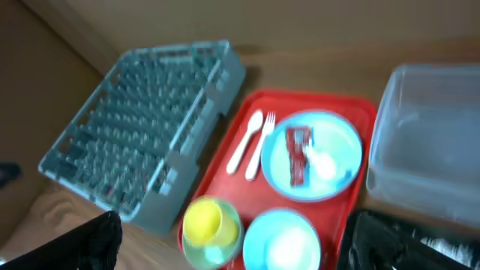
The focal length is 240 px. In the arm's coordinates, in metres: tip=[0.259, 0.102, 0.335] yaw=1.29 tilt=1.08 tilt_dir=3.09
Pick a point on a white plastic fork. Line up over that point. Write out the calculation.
White plastic fork: at (252, 168)
Spot straight below the gripper: below the picture
Offset right in the picture: about -0.114 m
Offset up in the picture: about 0.203 m
Picture right, in the arm's axes = (cos(yaw), sin(yaw)) = (cos(1.29), sin(1.29)) = (0.277, 0.961)
Picture up, in the arm's axes = (-sin(yaw), cos(yaw)) = (-0.961, 0.277)
Move = offset right * picture right + offset up * picture up = -0.114 * (0.277, 0.961) + 0.203 * (-0.961, 0.277) = (-0.227, -0.053) m
Goal = tip + move = (0.259, 0.102) + (-0.227, -0.053) = (0.032, 0.049) m
Distance to move = sqrt((-0.227)^2 + (-0.053)^2) = 0.233 m
Already lined up (within 0.02 m)? 0.233 >= 0.02, so no
